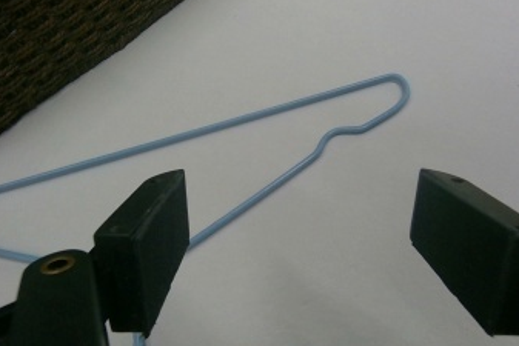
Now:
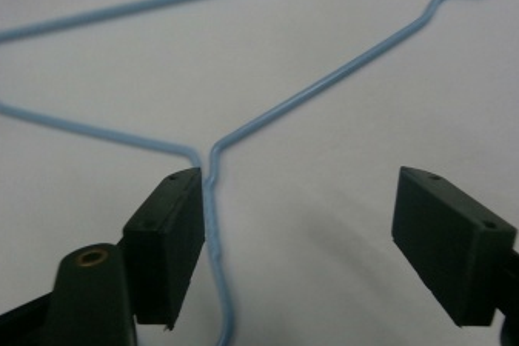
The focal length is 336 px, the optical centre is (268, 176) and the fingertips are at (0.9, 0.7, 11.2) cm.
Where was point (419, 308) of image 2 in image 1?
out of view
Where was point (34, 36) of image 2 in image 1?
[22, 187]
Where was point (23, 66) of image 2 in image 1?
[9, 212]
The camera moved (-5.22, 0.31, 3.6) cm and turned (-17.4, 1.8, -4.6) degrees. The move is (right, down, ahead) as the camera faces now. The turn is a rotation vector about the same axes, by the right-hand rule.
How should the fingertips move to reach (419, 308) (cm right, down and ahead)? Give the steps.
In image 1: out of view, so can't triangulate
Depth ≈ 13.6 cm
Right of the camera = (x - centre x) · depth / focal length = (419 - 268) · 13.6 / 336 = 6.1 cm
Down from the camera = (y - centre y) · depth / focal length = (308 - 176) · 13.6 / 336 = 5.3 cm
From the fingertips = (right, down, depth) - fingertips = (6.1, 5.3, 13.6) - (0.9, 0.7, 11.2) = (5.2, 4.6, 2.4) cm
If I closed now, would that point be between the fingertips? no
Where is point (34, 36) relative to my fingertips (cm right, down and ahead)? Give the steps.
In image 1: (22, 187)
Lens distortion: small
Without the rotation = (22, 187) rotated by (17.4, -1.8, 4.6) degrees = (-3, 60)
Shift in x = -3 - 34 = -37 px
Pixels from centre = -3 - 268 = -271 px
Depth = (focal length · move right - pixels from centre · move ahead) / shift = (336 · (-5.22) - (-271) · 3.6) / (-37) = (-1753.92 - (-975.6)) / (-37) = -778.32 / (-37) = 21.0 cm
Right of the camera ≈ -14.8 cm
Down from the camera ≈ -8.8 cm
From the fingertips = (right, down, depth) - fingertips = (-14.8, -8.8, 21.0) - (0.9, 0.7, 11.2) = (-15.7, -9.5, 9.8) cm
If I closed now, would that point be between the fingertips? no
